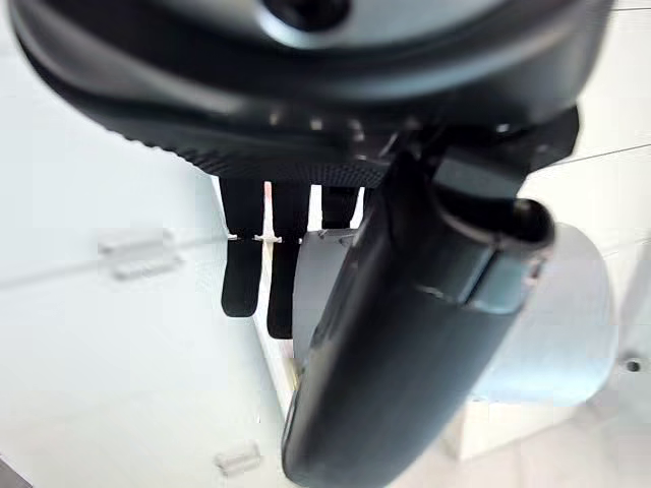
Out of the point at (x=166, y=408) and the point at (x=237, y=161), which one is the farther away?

point at (x=166, y=408)

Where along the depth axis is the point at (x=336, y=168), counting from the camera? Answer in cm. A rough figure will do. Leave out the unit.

7

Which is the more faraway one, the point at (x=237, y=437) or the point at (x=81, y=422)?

point at (x=237, y=437)

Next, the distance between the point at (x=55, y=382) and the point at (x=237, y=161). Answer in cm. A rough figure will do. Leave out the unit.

108

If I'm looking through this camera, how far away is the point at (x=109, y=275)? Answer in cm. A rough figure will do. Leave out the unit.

74

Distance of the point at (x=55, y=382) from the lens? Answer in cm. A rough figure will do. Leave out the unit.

80

